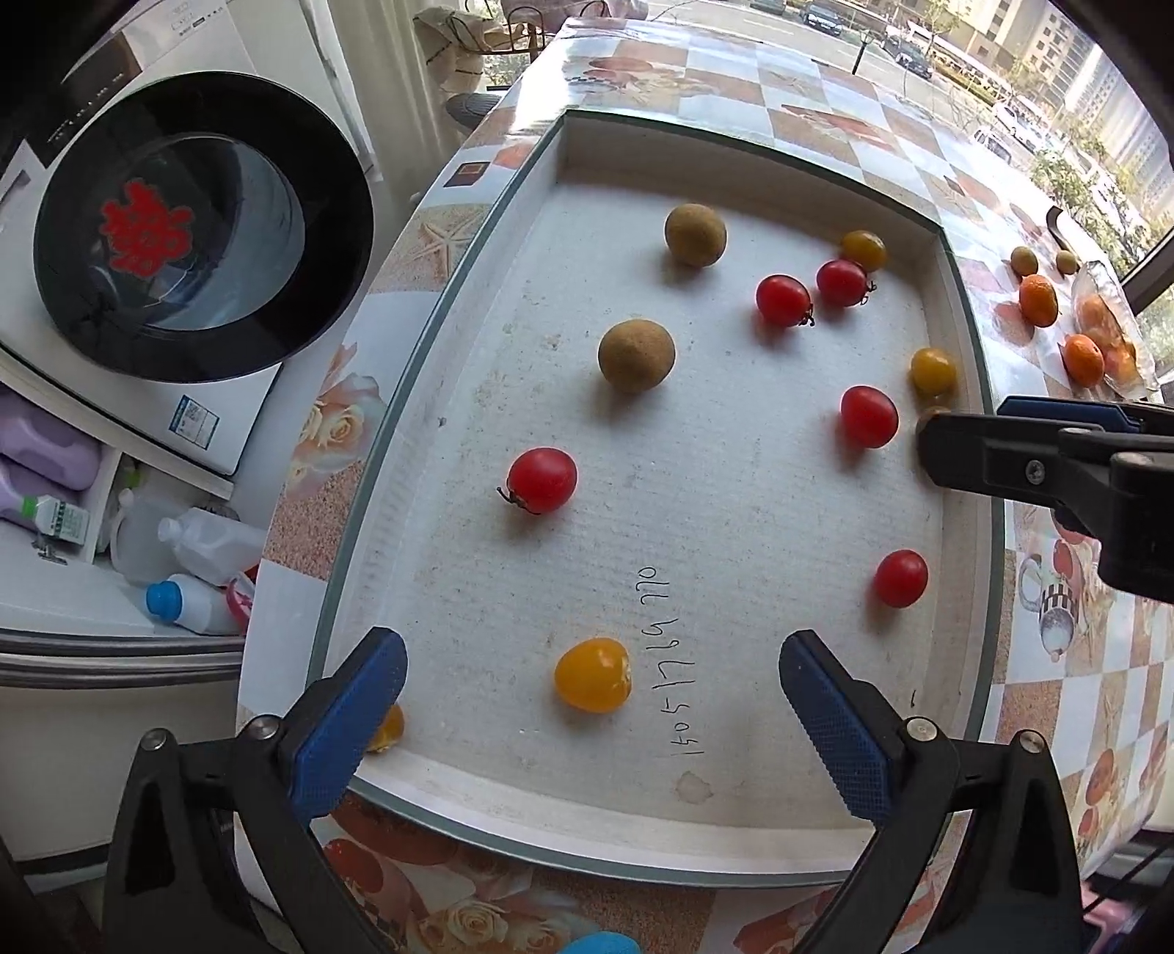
Q: For a two-finger grasp, how wide is the red tomato @ (544, 478)?
A: 2.0 cm.
